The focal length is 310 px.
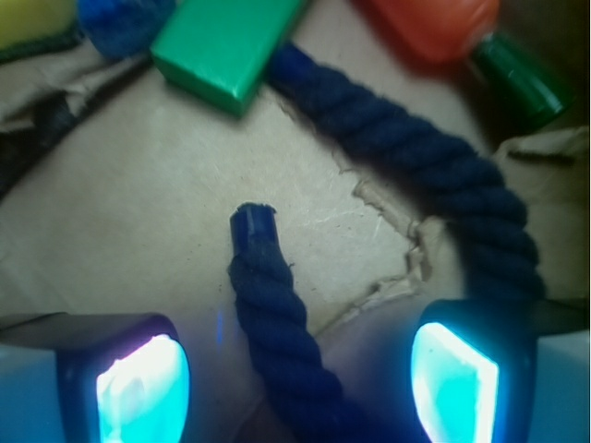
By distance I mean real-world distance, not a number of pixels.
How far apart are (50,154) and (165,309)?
0.206 feet

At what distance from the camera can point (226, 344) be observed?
0.291 feet

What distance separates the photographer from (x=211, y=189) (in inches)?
3.74

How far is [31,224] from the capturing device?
0.09 metres

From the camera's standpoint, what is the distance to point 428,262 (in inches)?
3.55

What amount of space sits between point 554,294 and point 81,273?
0.15 meters

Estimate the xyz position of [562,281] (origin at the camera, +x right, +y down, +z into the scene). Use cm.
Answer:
(9.0, 1.7, 8.8)

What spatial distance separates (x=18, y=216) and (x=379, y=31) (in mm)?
136

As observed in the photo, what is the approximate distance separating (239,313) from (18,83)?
0.10 meters

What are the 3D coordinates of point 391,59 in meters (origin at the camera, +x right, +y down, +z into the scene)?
(0.038, -0.058, 0.103)

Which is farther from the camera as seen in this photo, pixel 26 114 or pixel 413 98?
pixel 413 98

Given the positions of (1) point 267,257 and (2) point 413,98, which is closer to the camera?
(1) point 267,257

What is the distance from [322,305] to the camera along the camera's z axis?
9.1 centimetres

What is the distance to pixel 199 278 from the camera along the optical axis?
0.09 metres

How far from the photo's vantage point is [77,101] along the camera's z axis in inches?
3.45

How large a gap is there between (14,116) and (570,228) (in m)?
0.17

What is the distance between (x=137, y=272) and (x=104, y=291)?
11 millimetres

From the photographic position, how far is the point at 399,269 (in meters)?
0.09

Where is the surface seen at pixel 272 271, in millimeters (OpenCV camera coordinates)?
(-2, 12, 78)

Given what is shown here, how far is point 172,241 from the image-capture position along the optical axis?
92mm
